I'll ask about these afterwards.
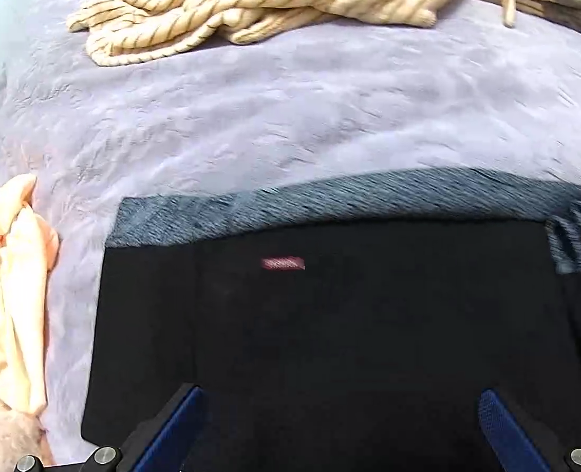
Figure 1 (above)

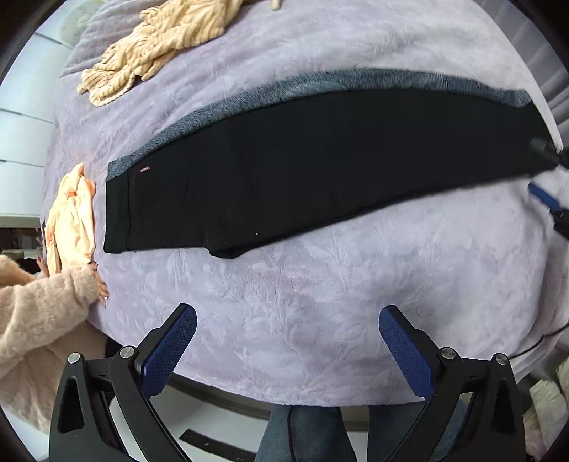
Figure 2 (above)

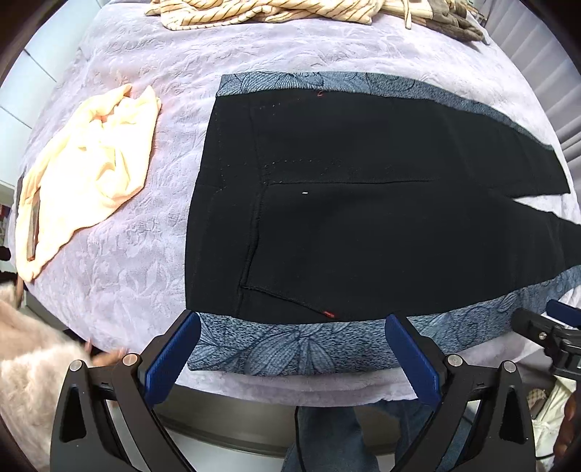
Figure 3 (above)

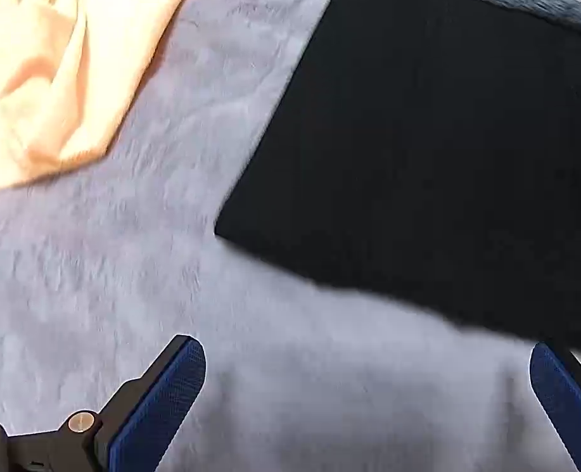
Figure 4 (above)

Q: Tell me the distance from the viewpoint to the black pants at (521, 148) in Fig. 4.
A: The black pants at (521, 148) in Fig. 4 has a depth from the camera of 13.1 centimeters.
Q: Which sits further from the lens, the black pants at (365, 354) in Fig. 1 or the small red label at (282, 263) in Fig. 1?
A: Looking at the small red label at (282, 263) in Fig. 1 and the black pants at (365, 354) in Fig. 1, the one further back is the small red label.
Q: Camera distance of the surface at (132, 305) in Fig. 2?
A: The distance from the camera to the surface at (132, 305) in Fig. 2 is 34.0 centimeters.
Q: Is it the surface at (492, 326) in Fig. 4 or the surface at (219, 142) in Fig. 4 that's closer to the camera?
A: Of the surface at (492, 326) in Fig. 4 and the surface at (219, 142) in Fig. 4, nearest the camera position is the surface at (492, 326) in Fig. 4.
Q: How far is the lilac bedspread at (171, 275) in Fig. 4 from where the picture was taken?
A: In camera coordinates, the lilac bedspread at (171, 275) in Fig. 4 has a depth of 14.2 centimeters.
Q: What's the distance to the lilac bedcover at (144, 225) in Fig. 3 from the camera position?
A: From where the picture was taken, the lilac bedcover at (144, 225) in Fig. 3 is about 24.3 centimeters away.
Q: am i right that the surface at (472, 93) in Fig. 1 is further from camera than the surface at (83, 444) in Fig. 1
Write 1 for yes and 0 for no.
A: 1
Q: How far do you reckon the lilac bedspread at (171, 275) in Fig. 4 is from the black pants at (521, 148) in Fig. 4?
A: The straight-line distance between the lilac bedspread at (171, 275) in Fig. 4 and the black pants at (521, 148) in Fig. 4 is 14.3 centimeters.
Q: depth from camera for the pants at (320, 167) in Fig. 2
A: The pants at (320, 167) in Fig. 2 lies at roughly 22.8 centimeters from the camera.
